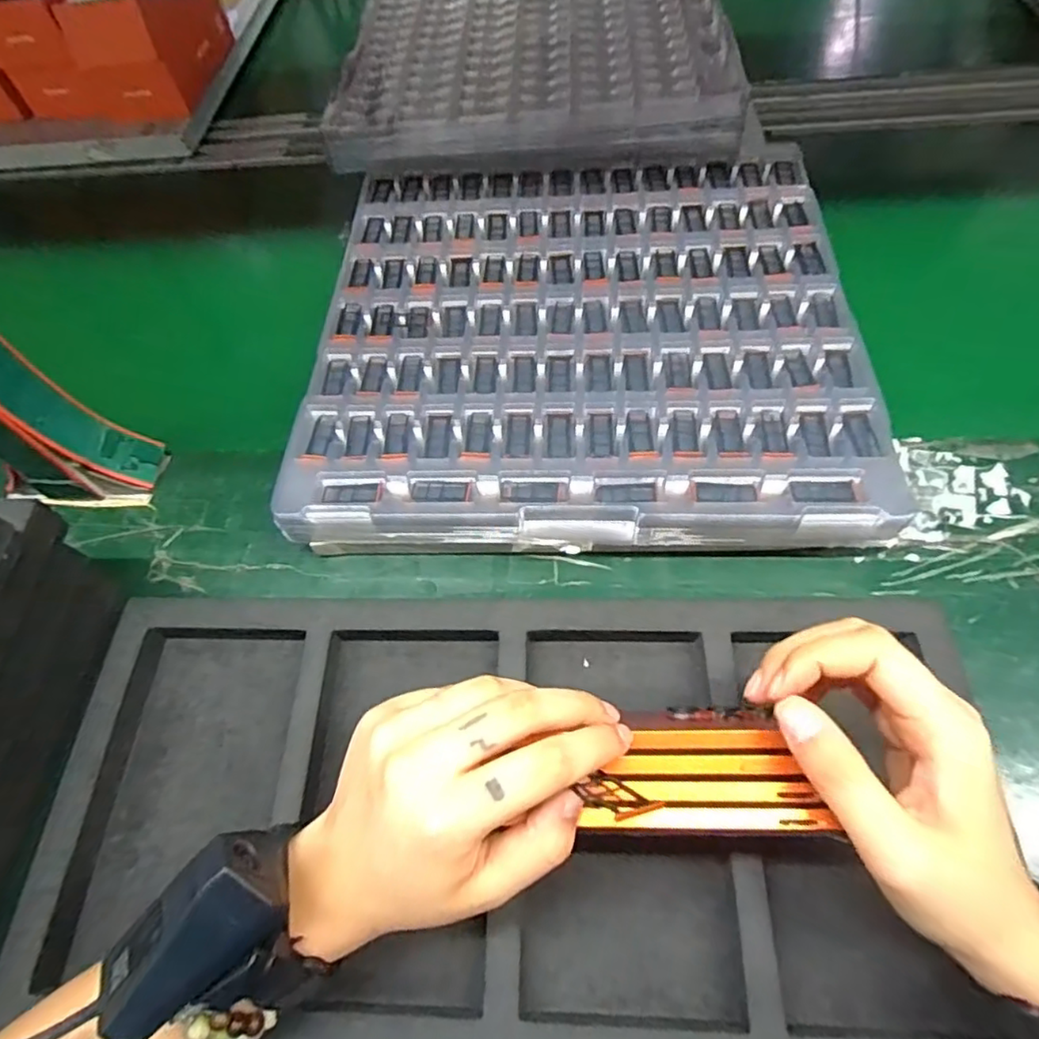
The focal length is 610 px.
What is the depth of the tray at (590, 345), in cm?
48.3
